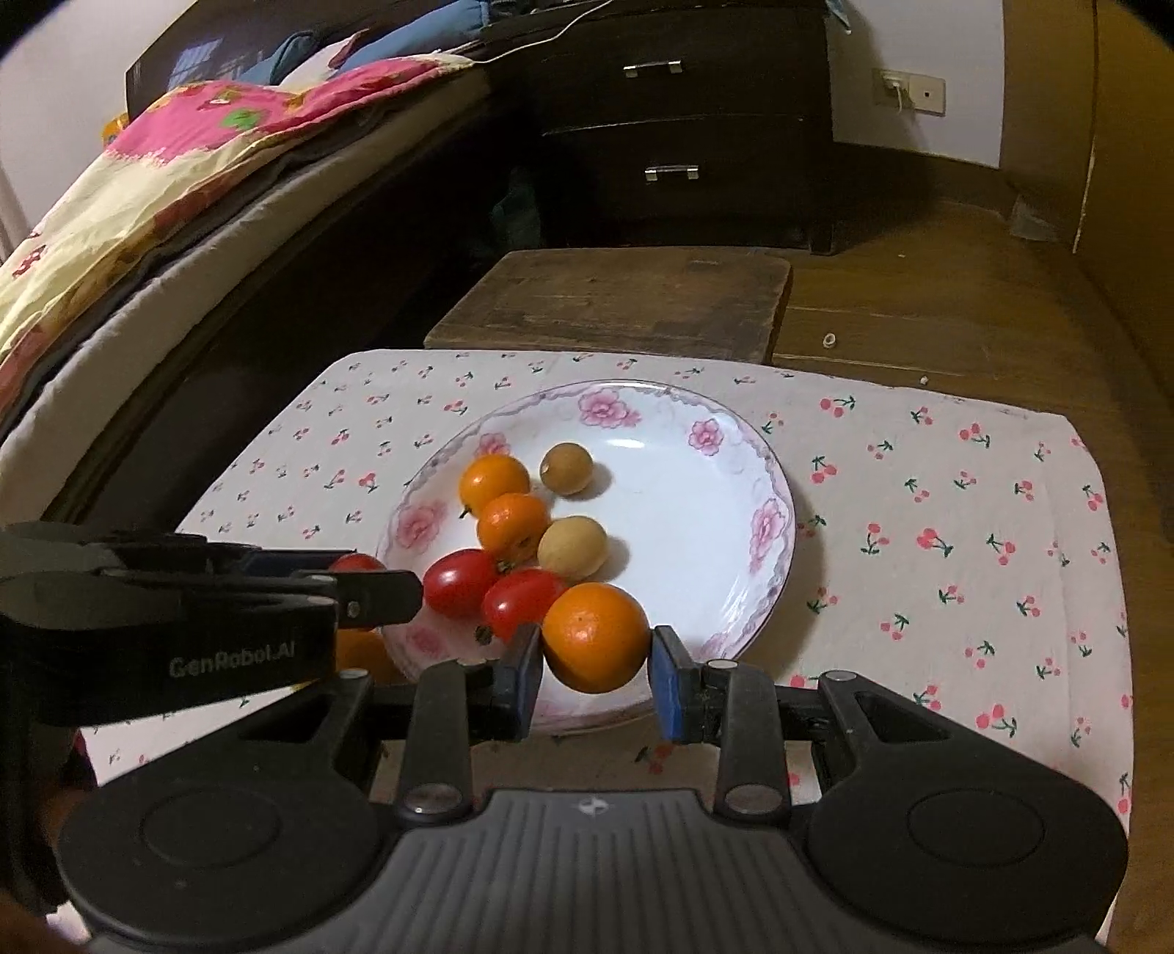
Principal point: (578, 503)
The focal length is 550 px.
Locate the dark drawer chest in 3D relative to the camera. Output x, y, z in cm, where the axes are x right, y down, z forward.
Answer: 14.5, -63.4, 72.7
